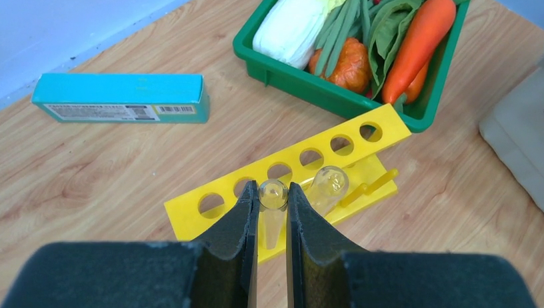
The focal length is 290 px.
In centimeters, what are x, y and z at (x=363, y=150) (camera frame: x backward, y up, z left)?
(-26.0, 0.3, -8.3)

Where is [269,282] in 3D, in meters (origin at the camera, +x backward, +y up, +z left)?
(-0.299, -0.134, 0.003)

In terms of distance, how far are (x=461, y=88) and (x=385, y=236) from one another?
0.248 m

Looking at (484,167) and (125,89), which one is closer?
(125,89)

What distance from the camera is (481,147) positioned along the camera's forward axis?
0.366 m

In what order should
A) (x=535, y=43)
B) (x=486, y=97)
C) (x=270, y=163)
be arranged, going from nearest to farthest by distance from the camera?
(x=270, y=163), (x=486, y=97), (x=535, y=43)

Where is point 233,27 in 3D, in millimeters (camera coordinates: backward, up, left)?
(-436, 192, 58)

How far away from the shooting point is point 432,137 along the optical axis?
37.0 cm

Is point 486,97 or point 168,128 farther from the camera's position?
point 486,97

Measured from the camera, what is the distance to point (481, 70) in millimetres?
415

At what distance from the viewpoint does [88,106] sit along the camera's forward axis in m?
0.331

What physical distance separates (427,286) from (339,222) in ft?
0.989

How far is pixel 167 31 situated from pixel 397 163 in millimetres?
376

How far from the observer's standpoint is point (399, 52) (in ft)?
1.099

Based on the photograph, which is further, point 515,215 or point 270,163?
point 515,215

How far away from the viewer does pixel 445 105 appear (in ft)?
1.279

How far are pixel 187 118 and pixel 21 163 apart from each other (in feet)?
0.659

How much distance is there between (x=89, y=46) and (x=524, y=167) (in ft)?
1.932

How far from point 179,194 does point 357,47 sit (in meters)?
0.264

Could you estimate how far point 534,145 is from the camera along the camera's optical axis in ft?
0.980

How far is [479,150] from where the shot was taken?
364 millimetres

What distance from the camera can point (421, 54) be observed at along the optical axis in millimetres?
329

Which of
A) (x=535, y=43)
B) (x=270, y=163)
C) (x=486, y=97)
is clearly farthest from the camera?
(x=535, y=43)
